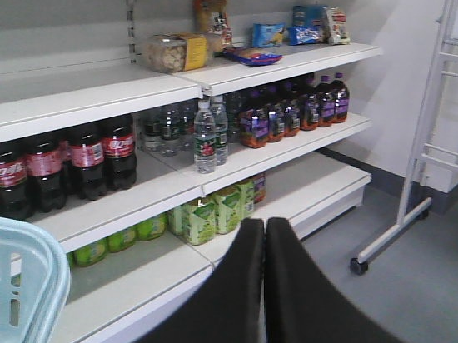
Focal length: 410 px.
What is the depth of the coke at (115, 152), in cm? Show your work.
True size: about 7.6 cm
Edge pixels: (104, 153), (134, 151)
Apparent size = sqrt((134 - 104)^2 + (153 - 151)^2) = 30 px
Distance = focal length * true size / apparent size = 410 * 7.6 / 30 = 103.9 cm
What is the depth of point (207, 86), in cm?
106.7
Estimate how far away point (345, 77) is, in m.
2.003
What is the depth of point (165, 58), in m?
1.125
